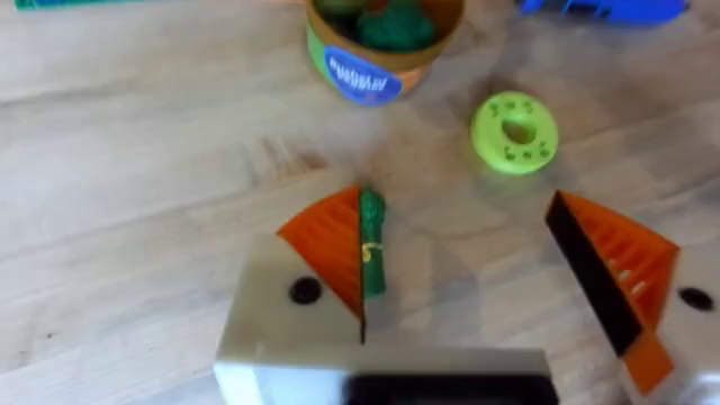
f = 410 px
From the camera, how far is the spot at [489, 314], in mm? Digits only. 378
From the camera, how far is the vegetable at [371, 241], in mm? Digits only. 357
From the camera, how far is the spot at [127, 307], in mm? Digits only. 330
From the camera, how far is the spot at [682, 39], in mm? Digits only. 564
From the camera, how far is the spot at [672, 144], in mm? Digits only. 489
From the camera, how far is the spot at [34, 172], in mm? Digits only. 355
